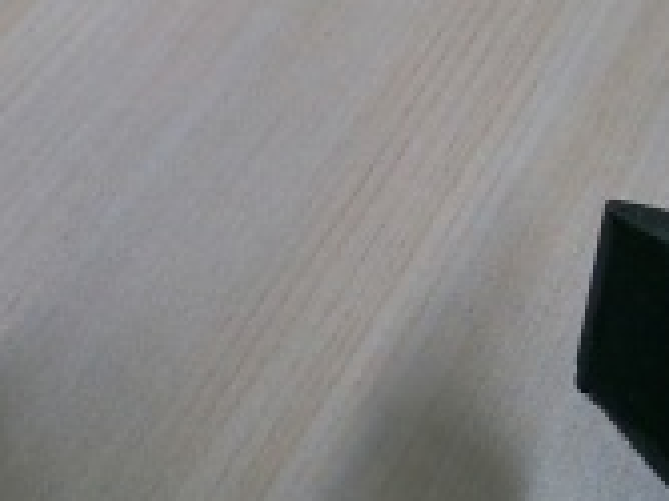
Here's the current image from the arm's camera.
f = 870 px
Input: What's the range from the camera to the spot at pixel (586, 338), in cm? Answer in JSON.
Output: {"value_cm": 10.6}
Input: Estimate the camera's range to the spot at pixel (2, 498). (in cm) Answer in JSON.
Output: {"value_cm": 10.4}
Input: Camera-wise, the spot at pixel (610, 174) or the spot at pixel (342, 406), which is closer? Answer in JSON.
Output: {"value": "spot at pixel (342, 406)"}
Input: camera to the spot at pixel (470, 174) distance pls
(in cm) Answer in JSON.
Output: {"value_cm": 13.7}
Input: What is the depth value of the spot at pixel (598, 410), in cm? Answer in JSON.
Output: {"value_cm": 12.5}
Input: Does the spot at pixel (638, 482) lie beyond 30 centimetres of the camera? Answer in JSON.
Output: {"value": false}
Input: Determine the distance from the spot at pixel (342, 406) to the spot at pixel (610, 174). (in cm) Answer in JSON.
Output: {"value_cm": 5.7}
